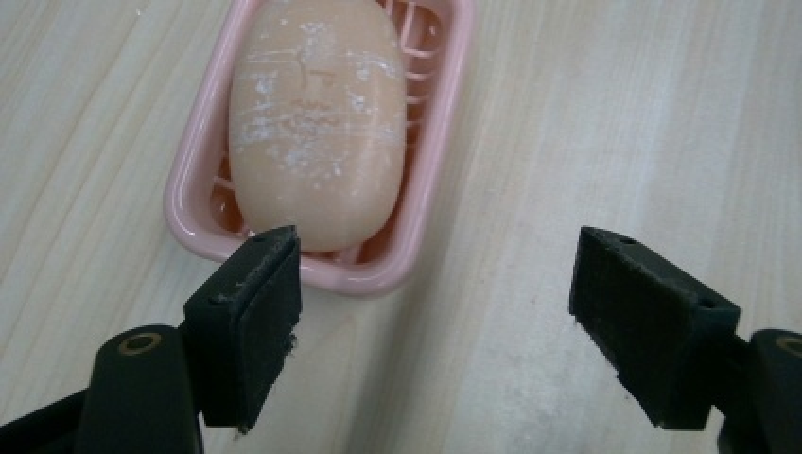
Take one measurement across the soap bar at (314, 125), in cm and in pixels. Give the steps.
True size ≈ 5.5 cm
Edge pixels: (229, 125), (403, 125)
Apparent size = 403 - 229 = 174 px
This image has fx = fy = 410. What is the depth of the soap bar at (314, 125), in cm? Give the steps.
Distance from the camera = focal length * true size / apparent size = 410 * 5.5 / 174 = 13.0 cm
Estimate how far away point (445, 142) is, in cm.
13.8
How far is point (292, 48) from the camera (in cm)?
12.9
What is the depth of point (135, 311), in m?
0.16
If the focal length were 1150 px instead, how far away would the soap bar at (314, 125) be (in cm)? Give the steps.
Distance from the camera = focal length * true size / apparent size = 1150 * 5.5 / 174 = 36.4 cm
